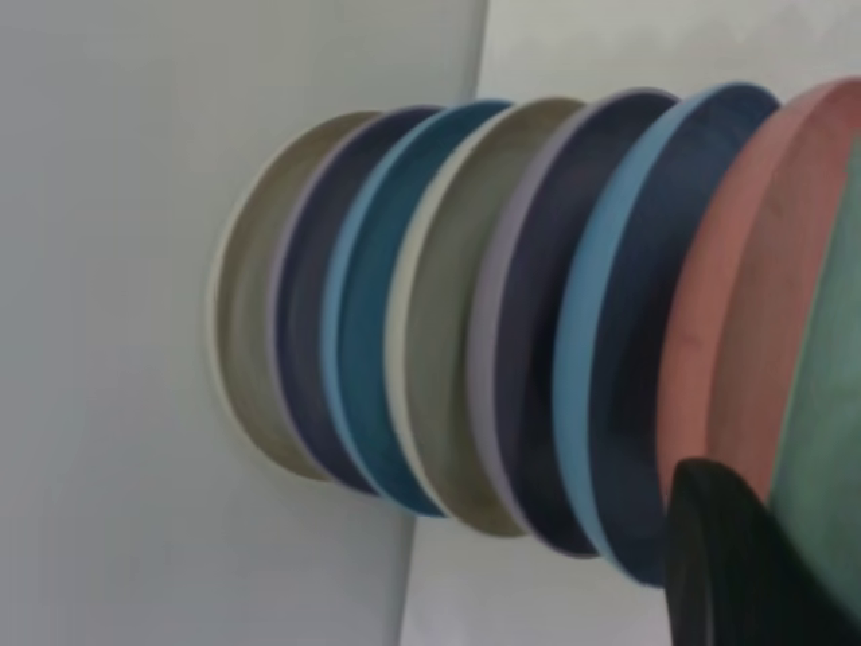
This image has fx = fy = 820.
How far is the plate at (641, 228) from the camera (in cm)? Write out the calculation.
Actual size ≈ 15.5 cm
Edge pixels: (588, 536), (696, 94)
Size in pixels = √((696 − 588)² + (536 − 94)²) = 455 px
Depth = focal length × actual size / size in pixels = 820 × 15.5 / 455 = 27.9 cm
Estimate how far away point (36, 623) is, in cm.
33.4
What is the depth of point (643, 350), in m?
0.29
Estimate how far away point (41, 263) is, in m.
0.32
